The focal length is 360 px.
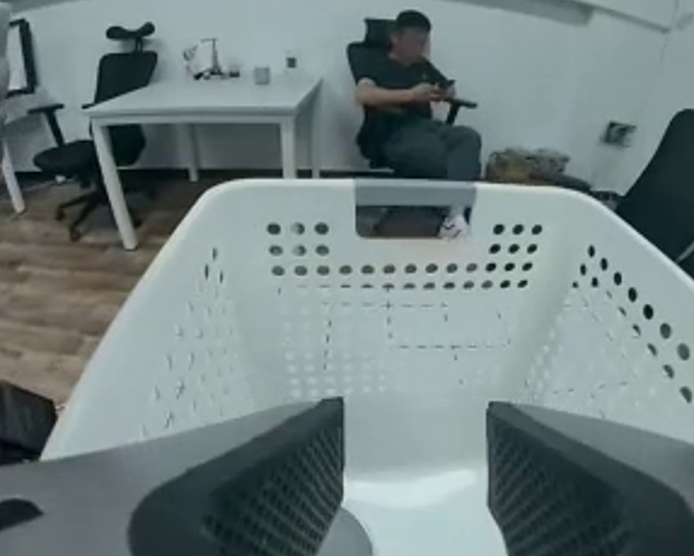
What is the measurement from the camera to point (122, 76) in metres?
2.020

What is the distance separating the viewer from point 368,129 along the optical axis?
195.2 centimetres

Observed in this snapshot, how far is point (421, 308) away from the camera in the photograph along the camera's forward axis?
272 millimetres

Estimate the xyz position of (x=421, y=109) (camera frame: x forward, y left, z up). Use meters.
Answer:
(1.854, -0.398, 0.934)

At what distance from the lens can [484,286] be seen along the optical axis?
0.867ft

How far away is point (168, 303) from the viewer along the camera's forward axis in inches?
6.39

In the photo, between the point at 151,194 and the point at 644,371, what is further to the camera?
the point at 151,194

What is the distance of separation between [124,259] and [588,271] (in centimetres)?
211.9

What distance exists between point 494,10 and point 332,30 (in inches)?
42.56

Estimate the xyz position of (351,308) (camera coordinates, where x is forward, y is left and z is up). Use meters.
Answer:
(0.272, -0.003, -0.022)

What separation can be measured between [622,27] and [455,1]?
51.22 inches

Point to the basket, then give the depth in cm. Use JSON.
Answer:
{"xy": [385, 259], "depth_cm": 25.1}

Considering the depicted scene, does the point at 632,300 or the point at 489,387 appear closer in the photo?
the point at 632,300

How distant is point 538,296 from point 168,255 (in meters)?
0.252

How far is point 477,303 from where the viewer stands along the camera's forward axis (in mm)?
269

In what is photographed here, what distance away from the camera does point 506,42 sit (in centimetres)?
197.4

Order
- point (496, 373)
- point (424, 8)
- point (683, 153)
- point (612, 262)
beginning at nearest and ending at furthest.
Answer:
1. point (612, 262)
2. point (496, 373)
3. point (683, 153)
4. point (424, 8)

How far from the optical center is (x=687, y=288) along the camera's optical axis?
0.431 ft
